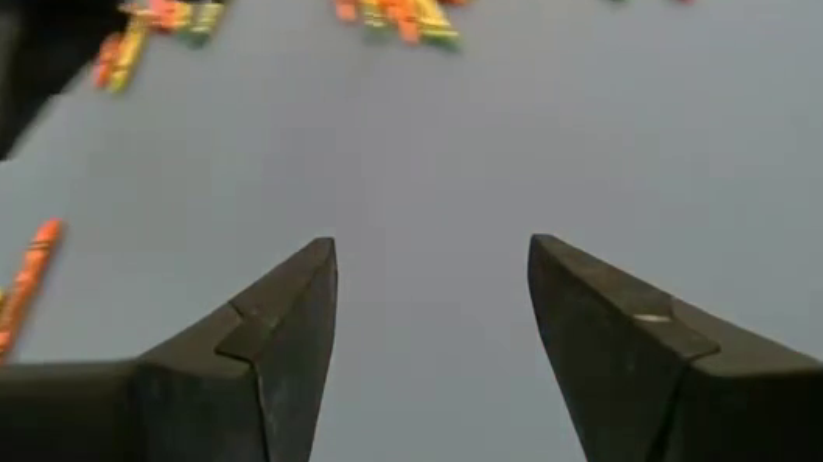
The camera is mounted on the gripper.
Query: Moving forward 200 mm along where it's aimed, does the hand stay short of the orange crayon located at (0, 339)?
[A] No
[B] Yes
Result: A
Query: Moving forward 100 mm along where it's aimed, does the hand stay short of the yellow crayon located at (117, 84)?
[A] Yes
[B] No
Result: A
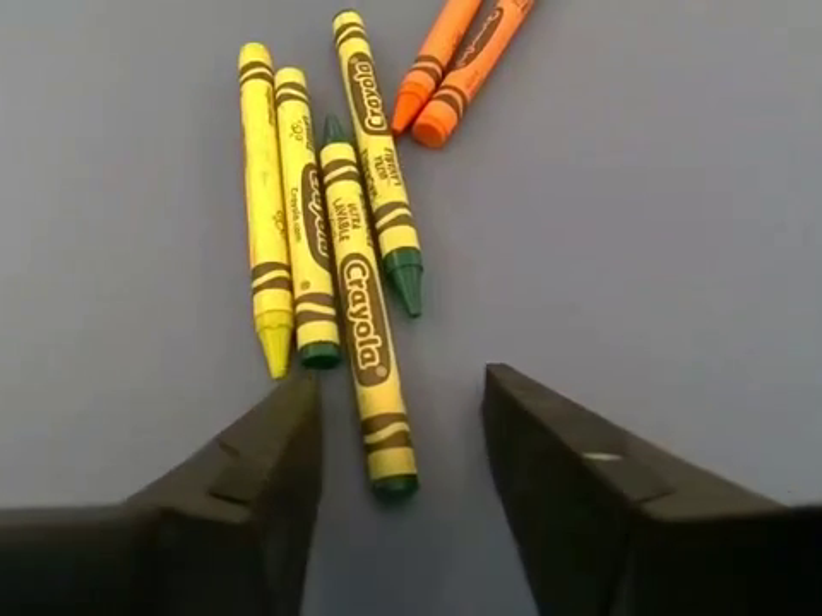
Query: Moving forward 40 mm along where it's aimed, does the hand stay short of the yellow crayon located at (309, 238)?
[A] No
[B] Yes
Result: A
